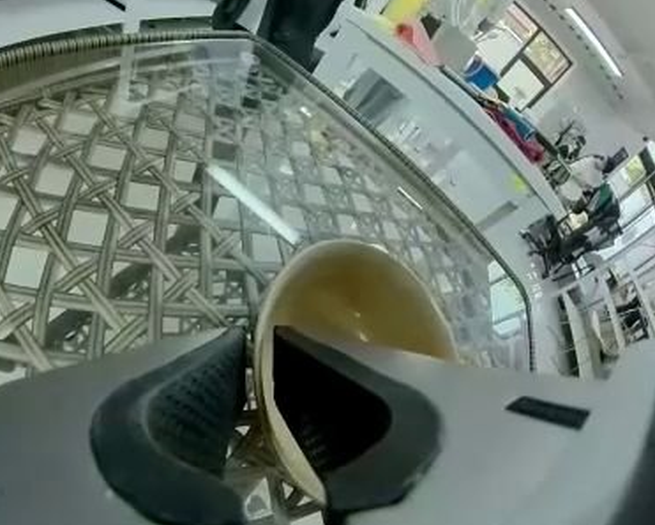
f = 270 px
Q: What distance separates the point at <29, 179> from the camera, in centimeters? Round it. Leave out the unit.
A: 9
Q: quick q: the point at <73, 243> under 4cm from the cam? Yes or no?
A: no
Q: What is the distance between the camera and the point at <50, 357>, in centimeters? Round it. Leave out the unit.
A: 8
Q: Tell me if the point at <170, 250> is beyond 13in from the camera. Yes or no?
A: no
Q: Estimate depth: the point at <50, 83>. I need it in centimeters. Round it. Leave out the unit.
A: 11
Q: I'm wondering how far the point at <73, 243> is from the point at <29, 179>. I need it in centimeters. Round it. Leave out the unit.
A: 6
